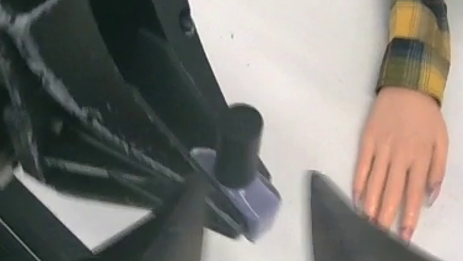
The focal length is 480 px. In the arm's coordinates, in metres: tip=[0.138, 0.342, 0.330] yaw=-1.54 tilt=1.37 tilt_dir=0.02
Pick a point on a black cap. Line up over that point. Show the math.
Black cap: pixel (241, 124)
Where the gripper would land: (255, 218)
Offset right in the picture: about -0.004 m
Offset up in the picture: about 0.019 m
Picture right, in the arm's axes = (cos(yaw), sin(yaw)) = (cos(-1.54), sin(-1.54)) = (0.031, -1.000)
Picture up, in the arm's axes = (-sin(yaw), cos(yaw)) = (1.000, 0.031)
Move = offset right * picture right + offset up * picture up = -0.004 * (0.031, -1.000) + 0.019 * (1.000, 0.031) = (0.019, 0.005) m
New position = tip + move = (0.138, 0.342) + (0.019, 0.005) = (0.157, 0.347) m
Length of the move = sqrt(0.019^2 + 0.005^2) = 0.01965 m
Lined up before moving (within 0.02 m)? 0.01965 < 0.02, so yes
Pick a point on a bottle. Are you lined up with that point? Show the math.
Bottle: pixel (232, 164)
Where the gripper would land: (255, 218)
Offset right in the picture: about -0.008 m
Offset up in the picture: about 0.011 m
Picture right, in the arm's axes = (cos(yaw), sin(yaw)) = (cos(-1.54), sin(-1.54)) = (0.031, -1.000)
Picture up, in the arm's axes = (-sin(yaw), cos(yaw)) = (1.000, 0.031)
Move = offset right * picture right + offset up * picture up = -0.008 * (0.031, -1.000) + 0.011 * (1.000, 0.031) = (0.011, 0.008) m
New position = tip + move = (0.138, 0.342) + (0.011, 0.008) = (0.149, 0.350) m
Length of the move = sqrt(0.011^2 + 0.008^2) = 0.014 m
Lined up (within 0.02 m)? 0.014 < 0.02, so yes
